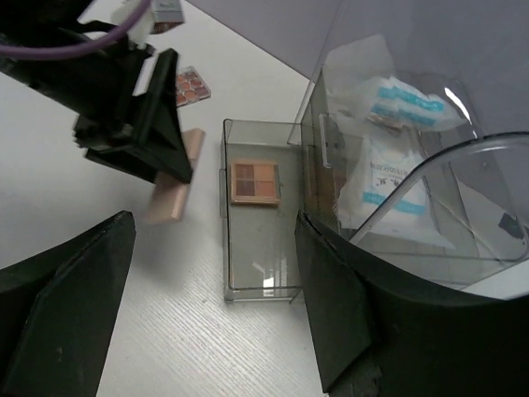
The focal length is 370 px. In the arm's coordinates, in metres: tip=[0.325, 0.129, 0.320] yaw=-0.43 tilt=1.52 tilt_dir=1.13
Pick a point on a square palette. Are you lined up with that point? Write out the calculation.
Square palette: pixel (255, 183)
Going straight down, the gripper lands at: (188, 359)
Gap right in the image ~ 0.078 m
Gap up in the image ~ 0.228 m
Image right, in the arm's axes = (cos(yaw), sin(yaw)) = (cos(-0.43), sin(-0.43)) = (0.909, -0.417)
Image up, in the arm's axes = (-sin(yaw), cos(yaw)) = (0.417, 0.909)
Move = gap right * image right + gap up * image up = 0.078 * (0.909, -0.417) + 0.228 * (0.417, 0.909) = (0.166, 0.175) m
Target = tip + move = (0.325, 0.129) + (0.166, 0.175) = (0.491, 0.304) m
Distance to move = sqrt(0.166**2 + 0.175**2) = 0.241 m
Lined up (within 0.02 m)? 0.241 >= 0.02, so no
